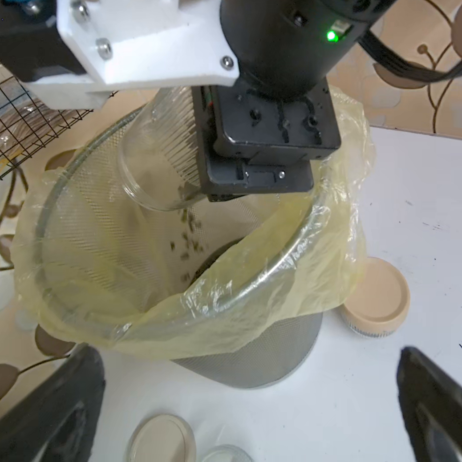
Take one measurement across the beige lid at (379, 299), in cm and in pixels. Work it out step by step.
Physical span ≈ 8.3 cm
Edges: (360, 333), (397, 269)
Span in pixels = √((397 - 360)² + (333 - 269)²) = 74 px
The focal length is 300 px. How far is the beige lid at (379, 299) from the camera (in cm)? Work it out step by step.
Distance = focal length · physical span / span in pixels = 300 · 8.3 / 74 = 33.6 cm
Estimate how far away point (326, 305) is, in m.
0.227
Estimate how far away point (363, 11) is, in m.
0.115
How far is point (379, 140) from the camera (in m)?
0.611
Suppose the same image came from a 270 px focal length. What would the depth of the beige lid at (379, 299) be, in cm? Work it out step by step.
Distance = focal length · physical span / span in pixels = 270 · 8.3 / 74 = 30.3 cm
